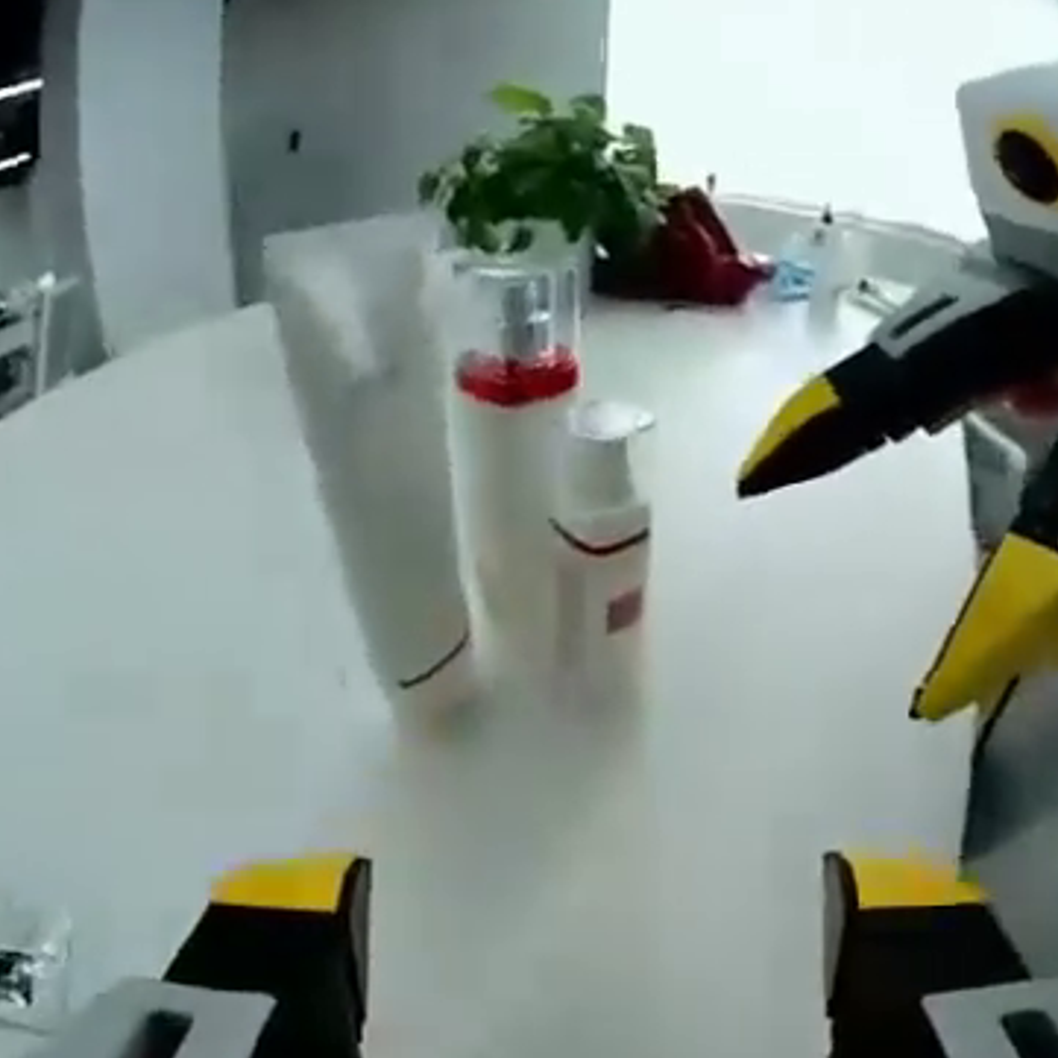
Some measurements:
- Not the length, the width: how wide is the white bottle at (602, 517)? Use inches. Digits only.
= 1.2
